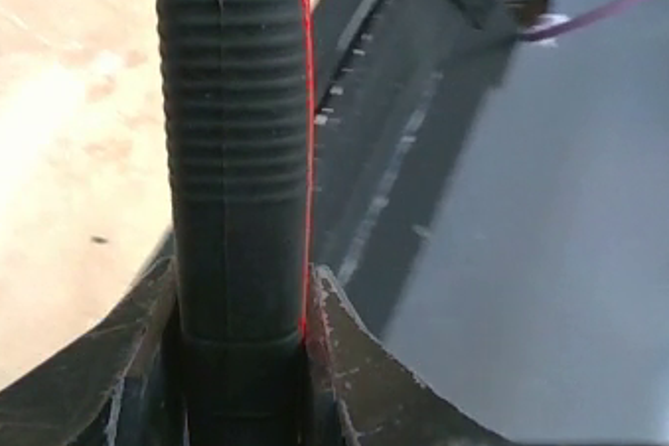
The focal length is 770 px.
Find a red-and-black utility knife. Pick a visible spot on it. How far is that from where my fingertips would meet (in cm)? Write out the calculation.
Where the fingertips would meet: at (244, 277), depth ≈ 14.8 cm
Red-and-black utility knife: at (231, 125), depth ≈ 9.2 cm
Forward = object depth − fingertip depth = 9.2 − 14.8 = -5.6 cm
Right of the fingertips ≈ 0.2 cm
Down from the fingertips ≈ -2.7 cm
Distance = √(forward² + right² + down²) = √((-5.6)² + 0.2² + (-2.7)²) = 6.2 cm
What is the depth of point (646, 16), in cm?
79.0
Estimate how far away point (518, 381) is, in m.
0.540
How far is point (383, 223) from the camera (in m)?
0.460
